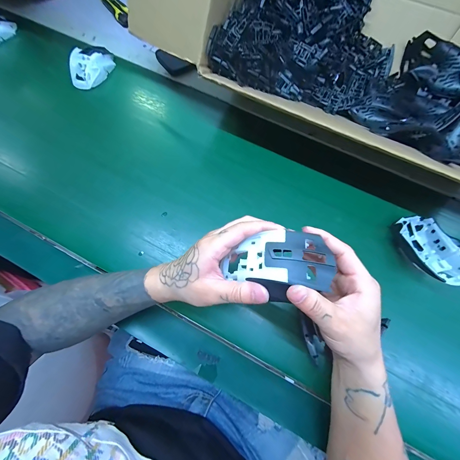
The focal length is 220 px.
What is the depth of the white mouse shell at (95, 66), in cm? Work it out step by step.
Edge pixels: (68, 65), (116, 65)
Actual size ≈ 9.9 cm
Size in the image = 116 − 68 = 48 px
Distance = focal length × actual size / size in the image = 220 × 9.9 / 48 = 45.4 cm
